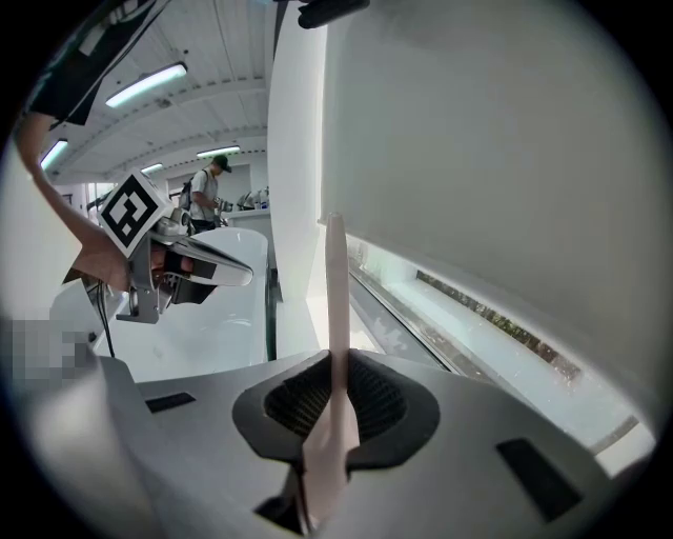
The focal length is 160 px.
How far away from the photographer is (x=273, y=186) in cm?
45.6

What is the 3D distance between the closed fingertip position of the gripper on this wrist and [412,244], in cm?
11.3

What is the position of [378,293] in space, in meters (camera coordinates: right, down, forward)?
(0.148, 0.089, 0.588)

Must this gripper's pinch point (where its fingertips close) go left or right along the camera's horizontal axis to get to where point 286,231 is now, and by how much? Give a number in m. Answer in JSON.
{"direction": "left", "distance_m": 0.173}

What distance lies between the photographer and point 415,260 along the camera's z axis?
0.137 m

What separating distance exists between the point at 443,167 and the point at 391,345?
1.227 ft

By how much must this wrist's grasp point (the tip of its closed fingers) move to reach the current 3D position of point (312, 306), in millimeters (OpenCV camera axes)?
(-93, 90, 489)

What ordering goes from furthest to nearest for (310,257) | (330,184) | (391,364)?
(310,257), (330,184), (391,364)

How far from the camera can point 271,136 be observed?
1.274ft

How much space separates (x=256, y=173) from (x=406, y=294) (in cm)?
571.1

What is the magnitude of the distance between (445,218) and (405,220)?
0.151 feet

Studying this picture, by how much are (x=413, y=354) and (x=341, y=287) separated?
1.099ft

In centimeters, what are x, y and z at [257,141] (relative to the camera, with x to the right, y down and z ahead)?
(-260.3, -407.6, 393.3)

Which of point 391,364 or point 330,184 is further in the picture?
point 330,184

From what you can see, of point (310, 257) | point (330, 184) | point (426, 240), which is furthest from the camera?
point (310, 257)

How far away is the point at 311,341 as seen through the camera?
43.4cm

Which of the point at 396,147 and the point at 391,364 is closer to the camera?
the point at 391,364

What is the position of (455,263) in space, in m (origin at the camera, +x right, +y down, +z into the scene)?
(0.085, -0.004, 0.101)

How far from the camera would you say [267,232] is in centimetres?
151.1

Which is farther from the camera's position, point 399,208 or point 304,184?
point 304,184

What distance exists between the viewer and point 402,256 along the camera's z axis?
0.154m

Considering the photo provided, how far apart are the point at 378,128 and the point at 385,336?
428 millimetres

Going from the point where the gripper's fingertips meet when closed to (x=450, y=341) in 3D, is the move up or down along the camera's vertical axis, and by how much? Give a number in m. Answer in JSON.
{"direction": "down", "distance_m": 0.135}

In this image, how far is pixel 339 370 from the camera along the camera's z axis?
10.0cm

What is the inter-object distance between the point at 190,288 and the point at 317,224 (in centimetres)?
44.0

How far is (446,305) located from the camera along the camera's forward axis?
1.731 ft

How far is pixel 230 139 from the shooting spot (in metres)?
3.626
